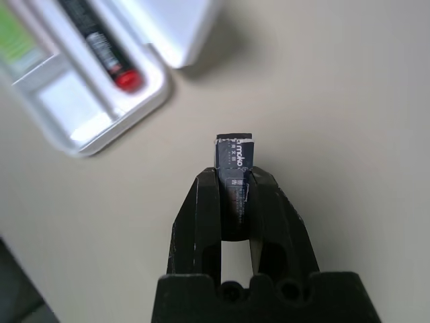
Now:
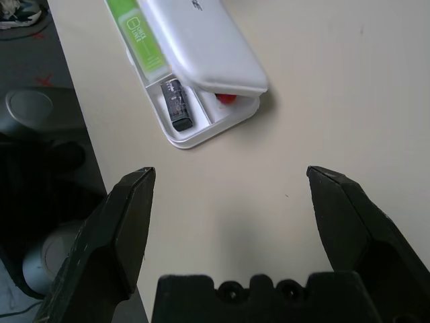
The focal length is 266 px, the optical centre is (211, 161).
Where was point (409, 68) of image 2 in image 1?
[321, 22]
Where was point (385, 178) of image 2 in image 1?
[312, 148]
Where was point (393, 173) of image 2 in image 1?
[319, 141]
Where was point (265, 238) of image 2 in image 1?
hidden
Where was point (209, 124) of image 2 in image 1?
[112, 121]
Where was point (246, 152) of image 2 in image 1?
[165, 146]
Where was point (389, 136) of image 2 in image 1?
[311, 101]
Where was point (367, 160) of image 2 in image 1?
[293, 132]
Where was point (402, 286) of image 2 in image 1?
on the gripper
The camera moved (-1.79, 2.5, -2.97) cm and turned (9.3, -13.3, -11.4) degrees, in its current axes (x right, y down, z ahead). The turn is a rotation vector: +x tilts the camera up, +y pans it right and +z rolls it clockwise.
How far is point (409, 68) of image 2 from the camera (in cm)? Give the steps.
Same point in image 1: (321, 22)
Lens distortion: small
Without the rotation = (321, 22) rotated by (-9.3, 13.3, 11.4) degrees = (416, 89)
Disparity in y = 89 - 68 = 21 px
Pixels from centre = 89 - 161 = -72 px
Depth = (focal length * move down - pixels from centre * move ahead) / disparity = (266 * 2.5 - (-72) * (-2.97)) / 21 = (665 - 213.84) / 21 = 451.16 / 21 = 21.5 cm
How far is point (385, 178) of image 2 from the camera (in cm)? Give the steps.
Same point in image 1: (312, 148)
Lens distortion: small
Without the rotation = (312, 148) rotated by (-9.3, 13.3, 11.4) degrees = (389, 222)
Disparity in y = 222 - 178 = 44 px
Pixels from centre = 222 - 161 = 61 px
Depth = (focal length * move down - pixels from centre * move ahead) / disparity = (266 * 2.5 - 61 * (-2.97)) / 44 = (665 - (-181.17)) / 44 = 846.17 / 44 = 19.2 cm
